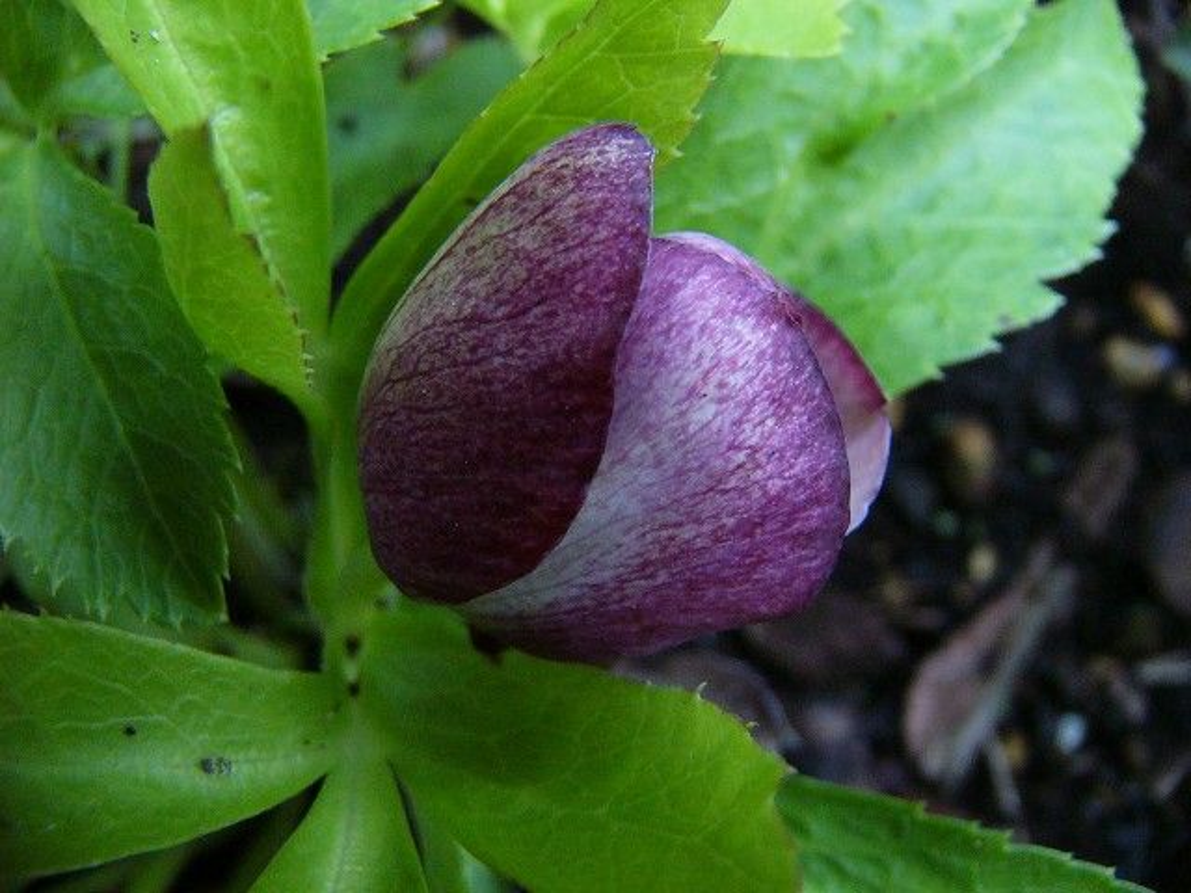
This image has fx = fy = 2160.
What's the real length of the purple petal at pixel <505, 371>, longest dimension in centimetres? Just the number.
3.6
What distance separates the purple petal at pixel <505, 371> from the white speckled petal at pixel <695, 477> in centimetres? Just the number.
1.5
